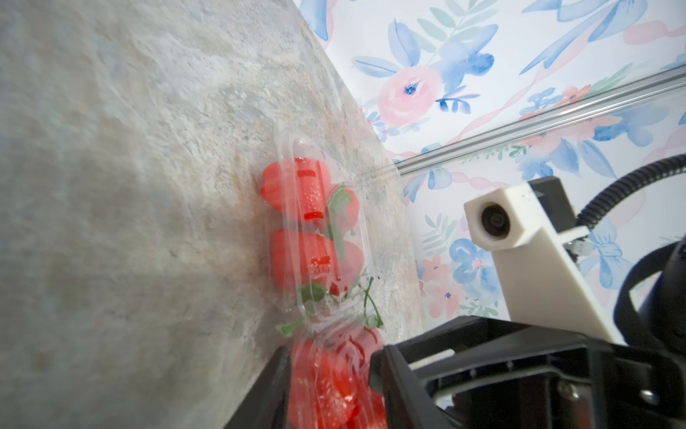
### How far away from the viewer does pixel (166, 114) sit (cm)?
Roughly 11 centimetres from the viewpoint.

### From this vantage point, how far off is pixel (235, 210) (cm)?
Roughly 13 centimetres from the viewpoint.

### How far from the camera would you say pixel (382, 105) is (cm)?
Roughly 48 centimetres.

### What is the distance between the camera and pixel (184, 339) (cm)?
I'd say 9 centimetres.

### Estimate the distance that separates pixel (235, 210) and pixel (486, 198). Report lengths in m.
The distance is about 0.15 metres.

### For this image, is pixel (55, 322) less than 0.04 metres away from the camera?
No

